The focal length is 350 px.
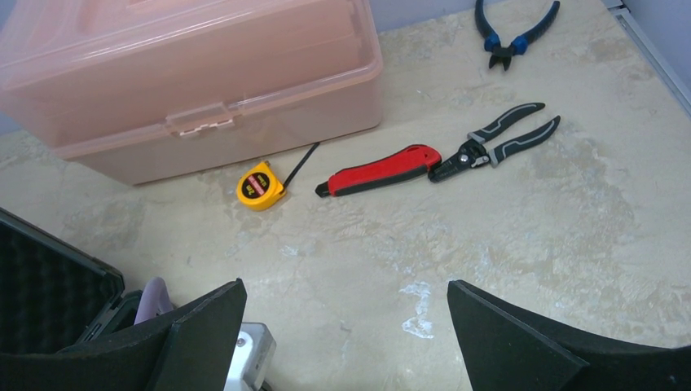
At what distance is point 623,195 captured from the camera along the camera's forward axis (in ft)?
1.25

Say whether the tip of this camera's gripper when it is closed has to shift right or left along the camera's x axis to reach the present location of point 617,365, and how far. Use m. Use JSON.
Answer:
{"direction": "right", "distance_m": 0.044}

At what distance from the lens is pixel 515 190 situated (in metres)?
0.41

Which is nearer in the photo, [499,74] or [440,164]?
[440,164]

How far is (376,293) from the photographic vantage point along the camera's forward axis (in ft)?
1.28

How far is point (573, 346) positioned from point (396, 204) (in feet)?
1.20

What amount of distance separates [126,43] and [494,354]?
16.03 inches

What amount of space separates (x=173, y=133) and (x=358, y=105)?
0.733 ft

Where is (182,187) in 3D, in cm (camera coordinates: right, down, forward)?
(-24.8, -1.8, 51.7)

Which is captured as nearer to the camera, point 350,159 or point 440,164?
point 440,164

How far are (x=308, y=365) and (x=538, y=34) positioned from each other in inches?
20.80

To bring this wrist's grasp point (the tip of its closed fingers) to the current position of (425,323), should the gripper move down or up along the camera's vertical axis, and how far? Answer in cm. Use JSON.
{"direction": "down", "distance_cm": 9.3}

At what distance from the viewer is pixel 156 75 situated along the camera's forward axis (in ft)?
1.19

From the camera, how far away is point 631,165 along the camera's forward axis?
1.297 ft

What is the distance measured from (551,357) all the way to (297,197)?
1.353 ft

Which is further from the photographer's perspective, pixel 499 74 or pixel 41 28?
pixel 499 74

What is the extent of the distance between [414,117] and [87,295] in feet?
1.49

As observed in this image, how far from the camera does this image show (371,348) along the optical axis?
0.37 meters

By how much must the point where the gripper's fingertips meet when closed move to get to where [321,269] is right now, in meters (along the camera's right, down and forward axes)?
(-0.033, 0.046, 0.271)

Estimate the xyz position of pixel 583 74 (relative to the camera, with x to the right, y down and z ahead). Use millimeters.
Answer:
(306, -165, 461)

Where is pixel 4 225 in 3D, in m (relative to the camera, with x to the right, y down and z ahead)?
(-0.347, 0.025, 0.349)

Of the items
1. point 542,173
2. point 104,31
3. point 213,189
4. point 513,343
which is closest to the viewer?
point 513,343

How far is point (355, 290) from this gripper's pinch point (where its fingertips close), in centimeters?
26.0

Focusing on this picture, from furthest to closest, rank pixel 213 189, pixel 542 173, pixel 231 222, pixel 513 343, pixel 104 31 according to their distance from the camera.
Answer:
pixel 213 189
pixel 231 222
pixel 542 173
pixel 104 31
pixel 513 343

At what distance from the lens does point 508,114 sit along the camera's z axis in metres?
0.44

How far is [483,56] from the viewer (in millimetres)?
509

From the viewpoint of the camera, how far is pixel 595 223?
1.234ft
